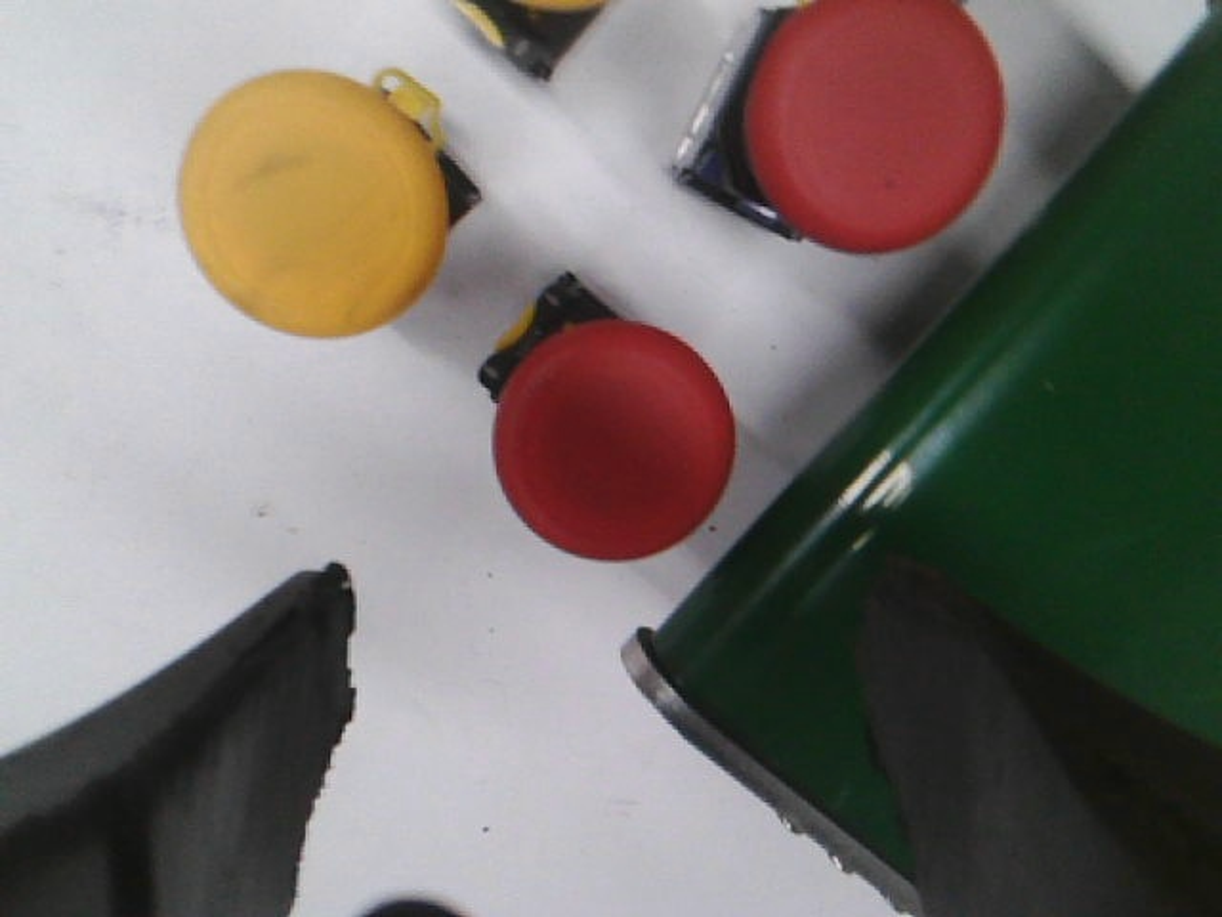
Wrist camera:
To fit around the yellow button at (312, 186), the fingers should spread 38 mm.
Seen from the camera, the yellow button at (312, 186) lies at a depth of 136 mm.
